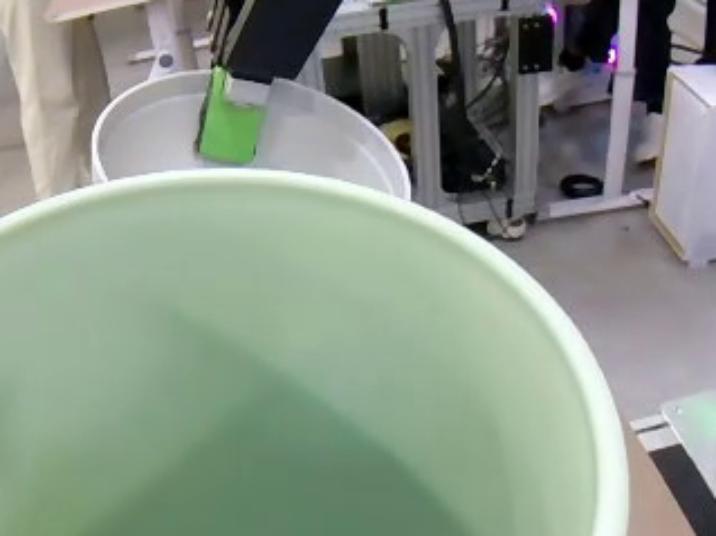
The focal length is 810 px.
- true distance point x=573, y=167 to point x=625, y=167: 28 centimetres.
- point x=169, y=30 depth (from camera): 174 centimetres.
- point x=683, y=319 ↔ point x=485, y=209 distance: 62 centimetres.
